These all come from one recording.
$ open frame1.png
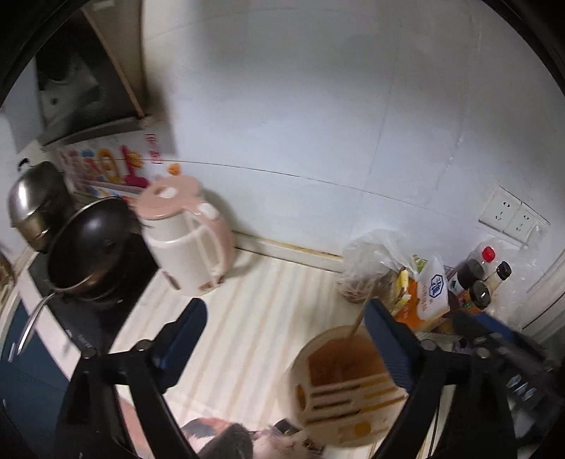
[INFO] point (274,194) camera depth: 42.4 cm
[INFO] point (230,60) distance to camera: 24.5 cm
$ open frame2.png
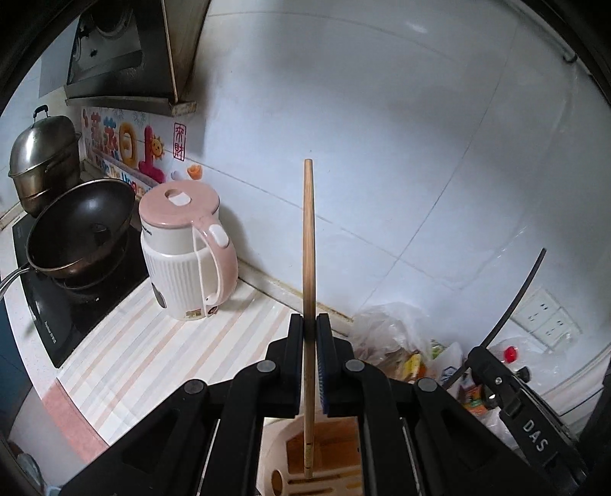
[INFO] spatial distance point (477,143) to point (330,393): 30.7 cm
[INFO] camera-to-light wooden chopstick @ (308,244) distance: 13.4 cm
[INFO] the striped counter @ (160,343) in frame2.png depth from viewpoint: 35.5 cm
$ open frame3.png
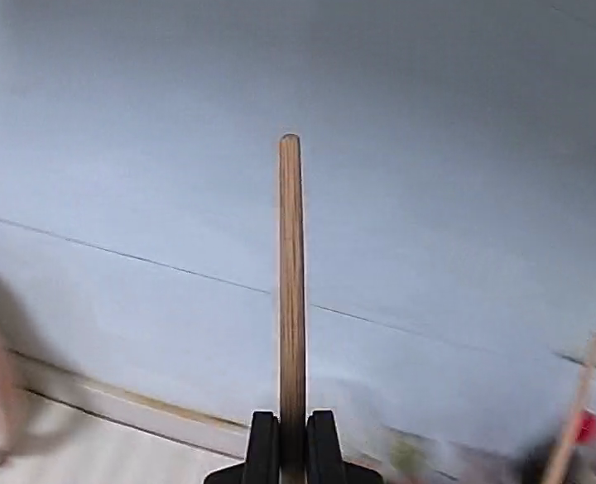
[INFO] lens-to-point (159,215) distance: 41.9 cm
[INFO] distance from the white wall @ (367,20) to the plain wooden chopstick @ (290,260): 25.1 cm
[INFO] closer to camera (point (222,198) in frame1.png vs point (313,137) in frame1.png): point (313,137) in frame1.png
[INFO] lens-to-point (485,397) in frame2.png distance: 27.1 cm
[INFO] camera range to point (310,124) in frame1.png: 30.3 cm
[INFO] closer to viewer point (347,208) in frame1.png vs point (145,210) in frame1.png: point (145,210) in frame1.png
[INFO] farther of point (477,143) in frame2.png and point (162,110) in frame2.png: point (162,110) in frame2.png
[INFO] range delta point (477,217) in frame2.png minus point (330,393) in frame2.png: 19.3 cm
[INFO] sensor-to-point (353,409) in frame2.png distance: 6.2 cm
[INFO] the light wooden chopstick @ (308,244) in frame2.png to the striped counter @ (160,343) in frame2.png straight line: 39.2 cm
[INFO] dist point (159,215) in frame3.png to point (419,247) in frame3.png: 21.7 cm
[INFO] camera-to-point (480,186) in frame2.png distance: 23.3 cm
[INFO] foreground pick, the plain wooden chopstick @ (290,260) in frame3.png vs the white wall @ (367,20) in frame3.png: the plain wooden chopstick
